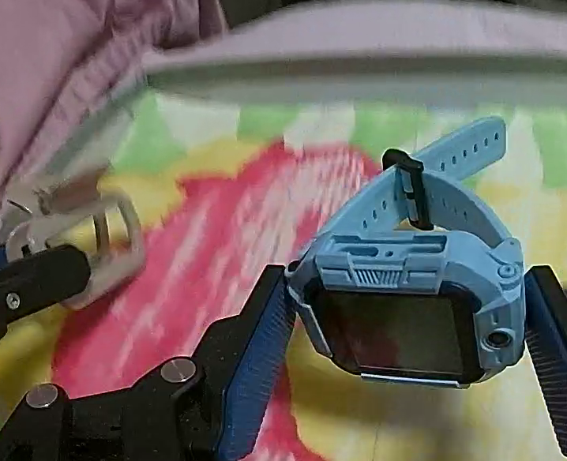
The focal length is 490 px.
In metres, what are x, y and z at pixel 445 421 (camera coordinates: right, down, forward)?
(0.046, 0.060, 0.136)

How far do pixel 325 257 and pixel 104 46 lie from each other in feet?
2.49

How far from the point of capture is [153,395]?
7.6 centimetres

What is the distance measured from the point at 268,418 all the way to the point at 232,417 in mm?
86

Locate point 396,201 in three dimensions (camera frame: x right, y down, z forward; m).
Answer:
(0.033, -0.008, 0.140)

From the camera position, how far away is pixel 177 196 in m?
0.25

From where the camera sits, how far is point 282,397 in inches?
6.30

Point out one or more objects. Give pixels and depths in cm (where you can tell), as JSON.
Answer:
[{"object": "light blue smartwatch", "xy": [411, 299], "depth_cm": 9.9}, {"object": "clip", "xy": [84, 224]}]

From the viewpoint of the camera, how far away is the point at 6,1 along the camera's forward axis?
0.57 m

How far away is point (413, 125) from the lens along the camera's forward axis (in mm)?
245

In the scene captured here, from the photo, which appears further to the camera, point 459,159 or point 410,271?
point 459,159

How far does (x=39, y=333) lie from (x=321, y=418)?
13.4 cm

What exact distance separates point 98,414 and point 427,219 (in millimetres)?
107

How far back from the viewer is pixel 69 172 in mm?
258

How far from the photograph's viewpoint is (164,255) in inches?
8.75

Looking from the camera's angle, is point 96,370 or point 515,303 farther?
point 96,370

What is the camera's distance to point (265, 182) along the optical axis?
240mm

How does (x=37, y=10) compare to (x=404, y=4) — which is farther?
(x=37, y=10)
